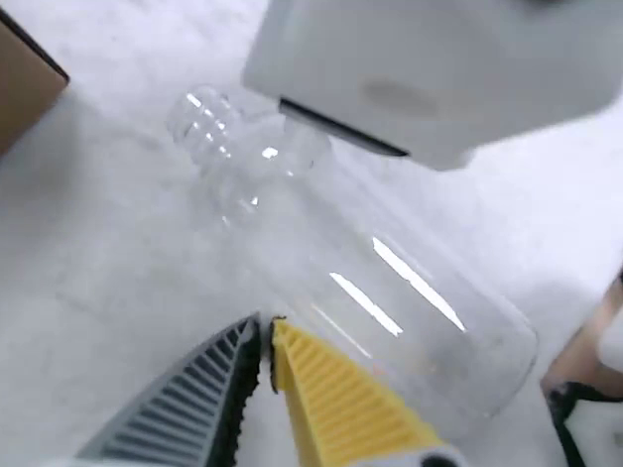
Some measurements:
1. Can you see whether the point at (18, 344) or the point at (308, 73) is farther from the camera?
The point at (18, 344)
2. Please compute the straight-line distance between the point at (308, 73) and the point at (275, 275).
3.6 inches
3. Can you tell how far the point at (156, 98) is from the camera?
6.1 inches
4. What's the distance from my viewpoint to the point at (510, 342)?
5.9 inches
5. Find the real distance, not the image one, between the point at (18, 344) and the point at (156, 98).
3.8 inches
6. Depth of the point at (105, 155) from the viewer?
6.1 inches
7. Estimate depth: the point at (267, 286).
5.9 inches
